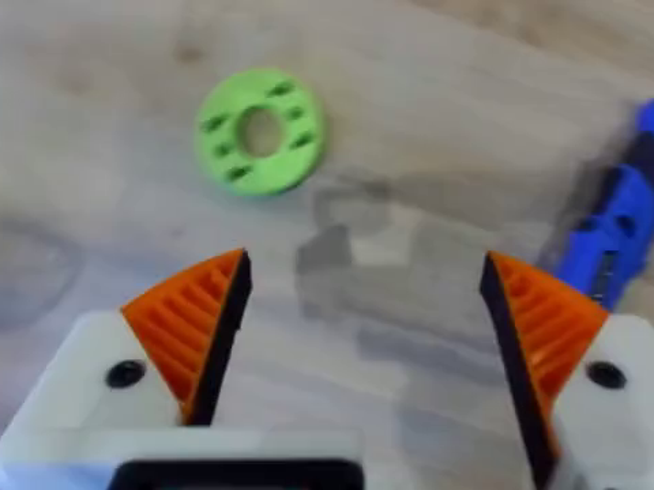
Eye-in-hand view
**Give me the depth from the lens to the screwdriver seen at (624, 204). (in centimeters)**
Close to 32.7 cm.

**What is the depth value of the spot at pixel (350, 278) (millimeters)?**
384 mm or so.

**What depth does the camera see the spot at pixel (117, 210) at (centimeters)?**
Its depth is about 39.3 cm.

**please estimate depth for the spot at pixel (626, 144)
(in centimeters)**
I'd say 35.7 cm.

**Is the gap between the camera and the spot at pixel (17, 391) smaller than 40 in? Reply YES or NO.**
YES

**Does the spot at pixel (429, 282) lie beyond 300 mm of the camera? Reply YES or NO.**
YES

